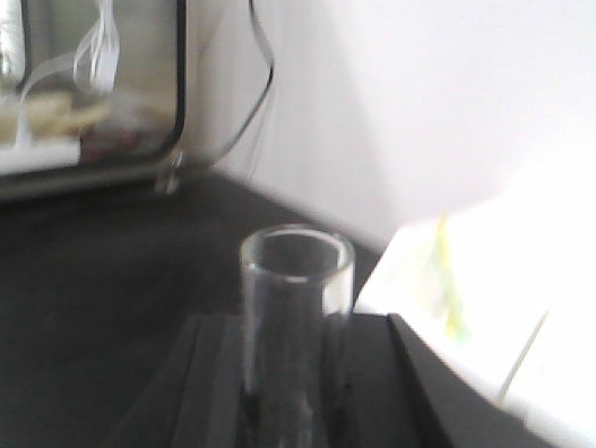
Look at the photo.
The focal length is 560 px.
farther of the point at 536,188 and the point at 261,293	point at 536,188
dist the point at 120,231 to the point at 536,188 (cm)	55.8
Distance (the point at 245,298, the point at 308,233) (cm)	1.8
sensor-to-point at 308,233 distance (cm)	10.7
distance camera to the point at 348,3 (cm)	80.6
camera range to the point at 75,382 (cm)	49.8
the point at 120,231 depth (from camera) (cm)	81.3
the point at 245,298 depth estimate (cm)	9.9
